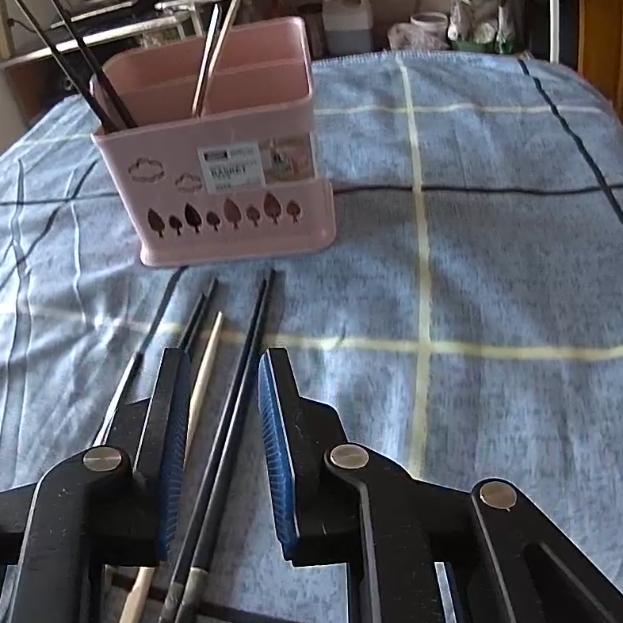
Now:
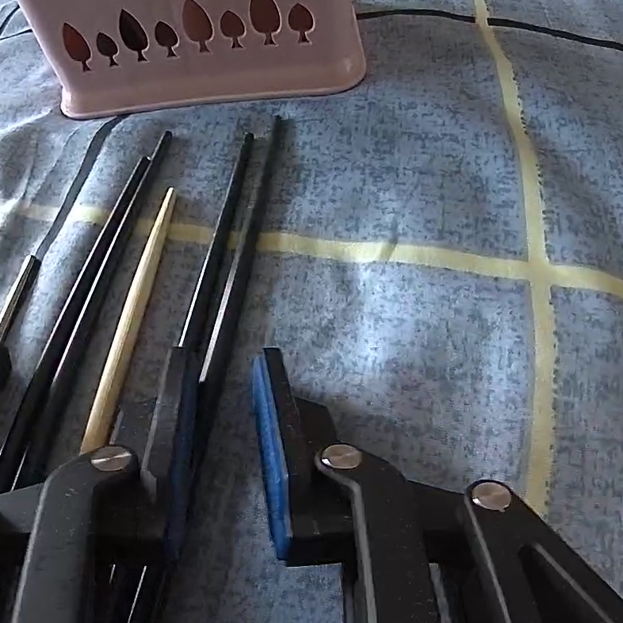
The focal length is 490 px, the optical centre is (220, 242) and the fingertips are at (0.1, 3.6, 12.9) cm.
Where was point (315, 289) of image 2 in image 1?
[300, 363]
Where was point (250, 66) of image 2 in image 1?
[264, 237]
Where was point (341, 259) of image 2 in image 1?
[315, 347]
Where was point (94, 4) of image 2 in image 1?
[169, 198]
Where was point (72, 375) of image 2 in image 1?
[168, 416]
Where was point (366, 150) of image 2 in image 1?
[331, 287]
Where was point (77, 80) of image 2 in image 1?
[154, 243]
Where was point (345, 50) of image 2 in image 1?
[322, 224]
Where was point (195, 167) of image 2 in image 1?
[233, 300]
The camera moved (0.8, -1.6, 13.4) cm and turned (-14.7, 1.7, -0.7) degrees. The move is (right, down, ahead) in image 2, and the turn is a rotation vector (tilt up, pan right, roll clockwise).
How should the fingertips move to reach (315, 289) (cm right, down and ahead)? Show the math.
Same point in image 1: (300, 363)
Lens distortion: too large to triangulate
Estimated depth ≈ 14.0 cm
Right of the camera = (x − centre x) × depth ÷ focal length = (315 − 220) × 14.0 ÷ 490 = 2.7 cm
Down from the camera = (y − centre y) × depth ÷ focal length = (289 − 242) × 14.0 ÷ 490 = 1.3 cm
Offset = (right, down, depth) − fingertips = (2.7, 1.3, 14.0) − (0.1, 3.6, 12.9) = (2.6, -2.3, 1.1) cm
Would the fingertips close on that exact spot? no
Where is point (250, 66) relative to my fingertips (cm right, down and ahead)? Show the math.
Same point in image 1: (264, 237)
Lens distortion: too large to triangulate
Estimated depth ≈ 19.6 cm
Right of the camera ≈ 1.3 cm
Down from the camera ≈ -7.4 cm
Offset = (right, down, depth) − fingertips = (1.3, -7.4, 19.6) − (0.1, 3.6, 12.9) = (1.2, -11.0, 6.7) cm
Would the fingertips close on that exact spot? no
